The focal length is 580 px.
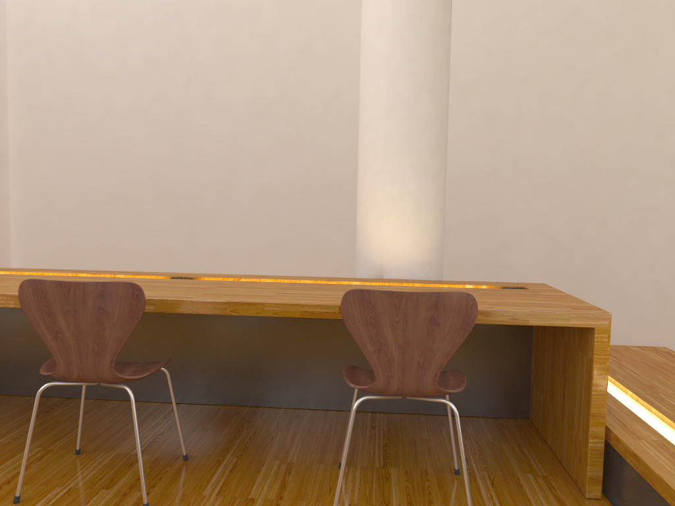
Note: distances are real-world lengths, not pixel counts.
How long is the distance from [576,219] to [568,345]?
2444mm

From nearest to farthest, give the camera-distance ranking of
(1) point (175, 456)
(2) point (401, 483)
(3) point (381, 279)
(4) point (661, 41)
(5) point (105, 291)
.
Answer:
(5) point (105, 291), (2) point (401, 483), (1) point (175, 456), (3) point (381, 279), (4) point (661, 41)

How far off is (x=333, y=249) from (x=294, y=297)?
242cm

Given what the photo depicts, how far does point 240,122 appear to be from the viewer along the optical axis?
4418mm

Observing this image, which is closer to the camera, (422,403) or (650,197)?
(422,403)

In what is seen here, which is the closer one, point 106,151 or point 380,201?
point 380,201

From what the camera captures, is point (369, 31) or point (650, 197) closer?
point (369, 31)

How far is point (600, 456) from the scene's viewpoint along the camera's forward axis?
1.87m

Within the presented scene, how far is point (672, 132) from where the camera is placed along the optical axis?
419 cm

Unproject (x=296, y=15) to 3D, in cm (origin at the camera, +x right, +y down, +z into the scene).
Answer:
(-31, -176, 433)

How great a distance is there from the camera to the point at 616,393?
2333mm

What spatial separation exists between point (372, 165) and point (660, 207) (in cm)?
267

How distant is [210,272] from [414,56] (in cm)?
255

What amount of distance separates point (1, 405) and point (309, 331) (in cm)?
143

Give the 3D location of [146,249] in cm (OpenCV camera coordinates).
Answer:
(-148, -3, 454)

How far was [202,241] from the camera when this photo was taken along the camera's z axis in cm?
450

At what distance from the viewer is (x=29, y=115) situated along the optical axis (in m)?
4.54

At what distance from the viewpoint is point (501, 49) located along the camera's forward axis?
167 inches

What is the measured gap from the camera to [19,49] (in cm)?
451

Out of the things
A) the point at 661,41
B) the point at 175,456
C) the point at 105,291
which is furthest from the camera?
the point at 661,41

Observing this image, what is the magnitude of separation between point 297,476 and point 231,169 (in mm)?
2895

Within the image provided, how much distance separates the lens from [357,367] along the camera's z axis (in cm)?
197

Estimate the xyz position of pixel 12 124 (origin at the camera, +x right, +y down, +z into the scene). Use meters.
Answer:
(-2.53, -1.00, 4.55)
